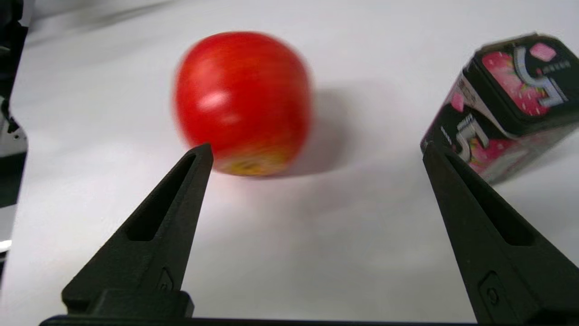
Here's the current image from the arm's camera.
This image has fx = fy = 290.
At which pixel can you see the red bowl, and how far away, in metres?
No red bowl visible
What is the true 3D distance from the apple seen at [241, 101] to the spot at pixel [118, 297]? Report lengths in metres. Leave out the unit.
0.097
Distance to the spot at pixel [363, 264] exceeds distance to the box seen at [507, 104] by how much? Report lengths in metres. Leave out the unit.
0.053
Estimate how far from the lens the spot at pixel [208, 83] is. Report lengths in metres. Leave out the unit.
0.139
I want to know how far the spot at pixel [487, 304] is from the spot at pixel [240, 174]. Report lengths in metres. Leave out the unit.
0.132
